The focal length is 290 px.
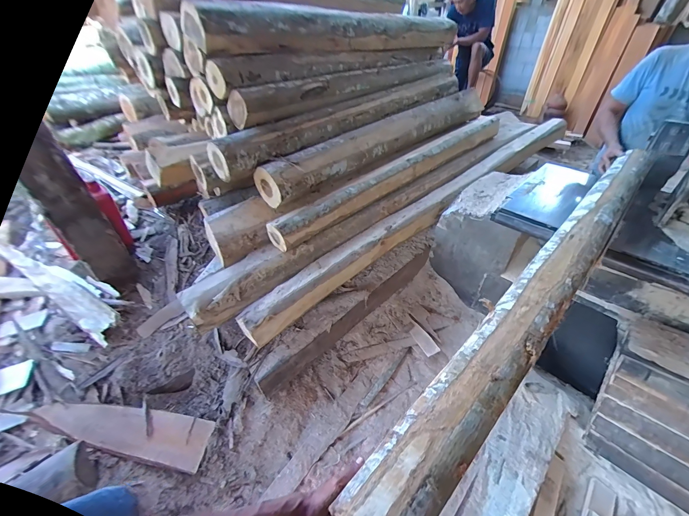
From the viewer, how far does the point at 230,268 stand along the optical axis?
1.394m

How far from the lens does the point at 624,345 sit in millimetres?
1103

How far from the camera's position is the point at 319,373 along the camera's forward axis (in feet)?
5.072

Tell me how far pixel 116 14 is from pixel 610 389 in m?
2.518

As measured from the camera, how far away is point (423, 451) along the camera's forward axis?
49.7cm

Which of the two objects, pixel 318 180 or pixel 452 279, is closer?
pixel 318 180

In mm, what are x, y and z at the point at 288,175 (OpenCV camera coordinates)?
(-255, -382, 1351)

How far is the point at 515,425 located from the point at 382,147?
5.214 feet

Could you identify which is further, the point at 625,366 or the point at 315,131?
the point at 315,131

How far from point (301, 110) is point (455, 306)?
143.6 centimetres

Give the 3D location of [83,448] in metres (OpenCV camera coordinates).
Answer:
(-0.930, 0.678, 1.049)

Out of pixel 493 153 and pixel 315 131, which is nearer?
pixel 315 131

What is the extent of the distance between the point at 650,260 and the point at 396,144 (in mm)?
1290

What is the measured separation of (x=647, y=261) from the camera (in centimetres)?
106.4

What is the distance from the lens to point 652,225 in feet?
4.024

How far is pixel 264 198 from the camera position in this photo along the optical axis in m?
1.504

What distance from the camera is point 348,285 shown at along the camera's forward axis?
62.67 inches

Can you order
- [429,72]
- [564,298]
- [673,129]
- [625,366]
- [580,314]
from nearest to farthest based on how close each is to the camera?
[564,298] → [673,129] → [625,366] → [580,314] → [429,72]

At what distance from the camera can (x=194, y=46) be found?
118.8 centimetres

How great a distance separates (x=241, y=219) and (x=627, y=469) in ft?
6.788

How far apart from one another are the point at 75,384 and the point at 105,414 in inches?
8.07

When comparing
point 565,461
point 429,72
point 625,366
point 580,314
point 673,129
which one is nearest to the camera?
point 673,129

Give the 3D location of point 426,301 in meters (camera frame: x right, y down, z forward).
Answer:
(0.525, 0.278, 1.886)
